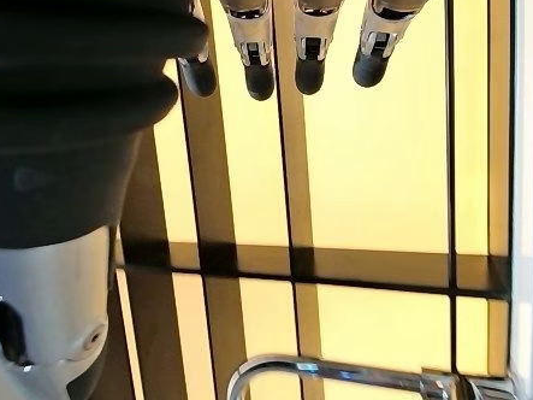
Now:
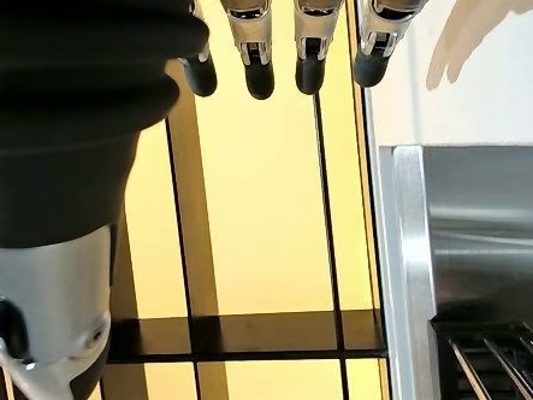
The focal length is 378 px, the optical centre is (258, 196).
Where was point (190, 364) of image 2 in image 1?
[288, 283]
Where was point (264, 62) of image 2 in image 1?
on the gripper
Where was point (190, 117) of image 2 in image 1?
hidden
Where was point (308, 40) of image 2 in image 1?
on the gripper
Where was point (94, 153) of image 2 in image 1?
on the gripper
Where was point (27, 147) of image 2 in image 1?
on the gripper
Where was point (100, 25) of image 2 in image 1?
on the gripper
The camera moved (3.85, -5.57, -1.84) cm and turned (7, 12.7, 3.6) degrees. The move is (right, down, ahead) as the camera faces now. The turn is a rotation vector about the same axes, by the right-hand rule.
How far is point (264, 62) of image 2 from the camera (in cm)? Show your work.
Same point in image 1: it moves with the camera, so can't triangulate
Estimated depth ≈ 16.4 cm
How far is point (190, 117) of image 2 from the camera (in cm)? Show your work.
Same point in image 1: hidden, so can't triangulate
Estimated depth ≈ 73.1 cm
